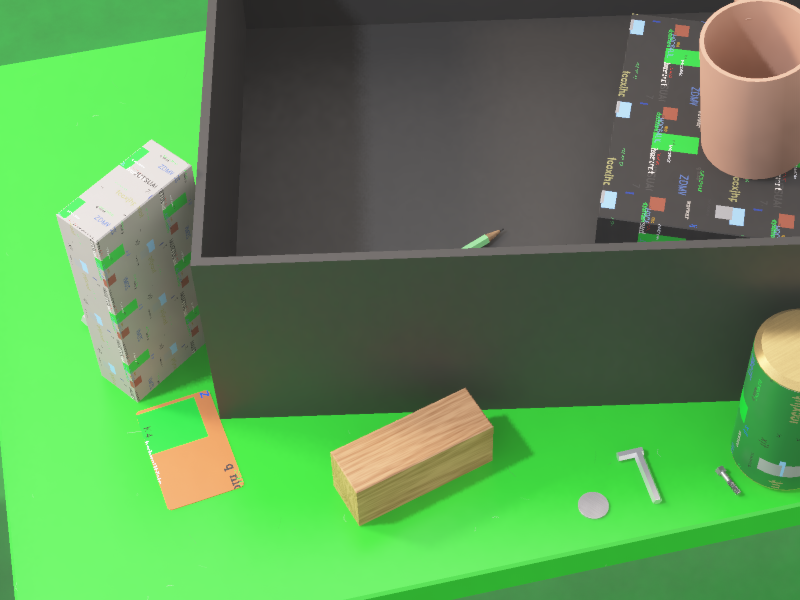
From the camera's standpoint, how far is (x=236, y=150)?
4.245 ft

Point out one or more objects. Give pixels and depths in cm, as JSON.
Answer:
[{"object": "block", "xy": [412, 456], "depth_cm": 110.1}, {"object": "hex key", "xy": [643, 470], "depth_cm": 113.3}]

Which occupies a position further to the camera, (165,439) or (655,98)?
(655,98)

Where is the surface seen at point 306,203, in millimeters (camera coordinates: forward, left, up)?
(1293, 72, 74)

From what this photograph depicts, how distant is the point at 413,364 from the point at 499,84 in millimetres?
331

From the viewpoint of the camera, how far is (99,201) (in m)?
1.07

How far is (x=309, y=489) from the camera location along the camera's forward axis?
1138mm

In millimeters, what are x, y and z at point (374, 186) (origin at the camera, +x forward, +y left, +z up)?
(1302, 20, 88)

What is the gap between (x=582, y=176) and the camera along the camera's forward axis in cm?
130.3

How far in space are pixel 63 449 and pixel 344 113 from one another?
368mm

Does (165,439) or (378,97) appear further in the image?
(378,97)

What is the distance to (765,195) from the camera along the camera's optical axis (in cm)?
122.3

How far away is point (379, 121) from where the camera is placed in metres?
1.34

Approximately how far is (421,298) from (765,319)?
0.23 metres

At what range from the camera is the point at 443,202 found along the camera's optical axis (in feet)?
4.23

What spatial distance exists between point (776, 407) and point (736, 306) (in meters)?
0.07

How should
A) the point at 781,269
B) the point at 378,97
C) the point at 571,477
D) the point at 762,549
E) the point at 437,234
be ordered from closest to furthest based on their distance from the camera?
the point at 781,269, the point at 571,477, the point at 437,234, the point at 378,97, the point at 762,549

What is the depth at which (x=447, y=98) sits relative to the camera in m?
1.36
